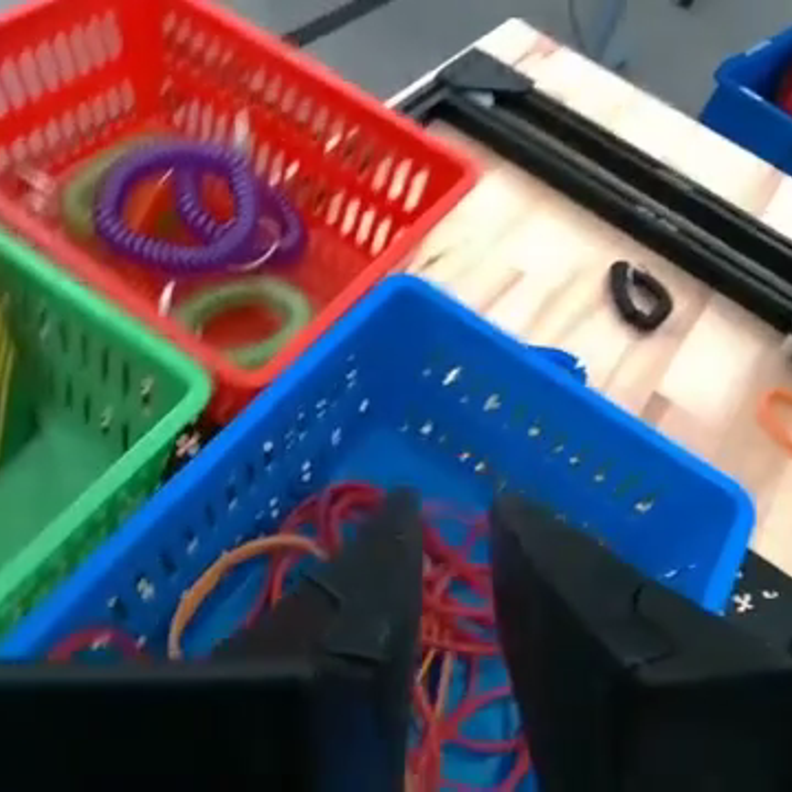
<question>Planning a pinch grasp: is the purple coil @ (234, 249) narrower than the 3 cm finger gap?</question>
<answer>No</answer>
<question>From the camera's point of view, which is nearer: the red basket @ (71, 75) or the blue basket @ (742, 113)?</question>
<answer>red basket</answer>
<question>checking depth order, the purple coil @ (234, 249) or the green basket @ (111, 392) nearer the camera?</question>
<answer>green basket</answer>
